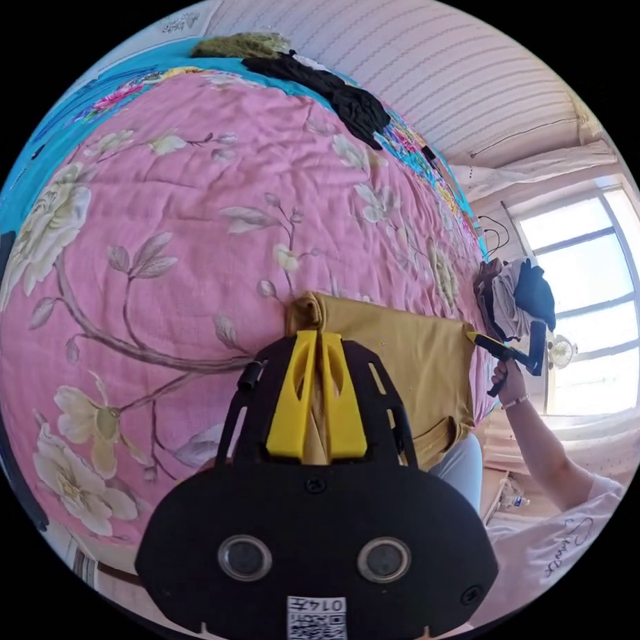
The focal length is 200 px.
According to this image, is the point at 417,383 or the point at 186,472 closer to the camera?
the point at 186,472

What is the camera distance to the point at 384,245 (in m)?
0.332

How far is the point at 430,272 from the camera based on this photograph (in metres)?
0.429

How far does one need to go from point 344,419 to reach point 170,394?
139 millimetres

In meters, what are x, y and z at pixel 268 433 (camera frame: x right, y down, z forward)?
(-0.019, 0.041, 0.062)

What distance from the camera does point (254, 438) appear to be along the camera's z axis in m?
0.060

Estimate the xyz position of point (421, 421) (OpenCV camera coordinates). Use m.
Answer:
(0.175, 0.174, 0.283)

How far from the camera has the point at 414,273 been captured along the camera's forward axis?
1.239ft

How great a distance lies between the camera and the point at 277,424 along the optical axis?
6.6 cm

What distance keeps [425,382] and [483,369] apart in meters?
0.491

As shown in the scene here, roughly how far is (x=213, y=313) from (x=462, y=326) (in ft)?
1.653

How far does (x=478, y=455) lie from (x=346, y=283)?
2.560 feet

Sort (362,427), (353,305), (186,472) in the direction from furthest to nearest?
(353,305) > (186,472) > (362,427)

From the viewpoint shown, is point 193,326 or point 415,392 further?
point 415,392

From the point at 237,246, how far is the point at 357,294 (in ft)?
0.526

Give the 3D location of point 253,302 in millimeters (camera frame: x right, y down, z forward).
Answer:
(-61, -16, 173)

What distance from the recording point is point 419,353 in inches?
11.81

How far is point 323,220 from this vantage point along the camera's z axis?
252mm

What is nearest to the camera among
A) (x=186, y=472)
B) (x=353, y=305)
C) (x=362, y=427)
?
(x=362, y=427)

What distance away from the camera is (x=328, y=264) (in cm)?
23.8

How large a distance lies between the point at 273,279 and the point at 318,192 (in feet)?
0.557

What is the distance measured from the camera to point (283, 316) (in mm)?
188

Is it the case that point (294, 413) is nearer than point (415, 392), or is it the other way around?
point (294, 413)
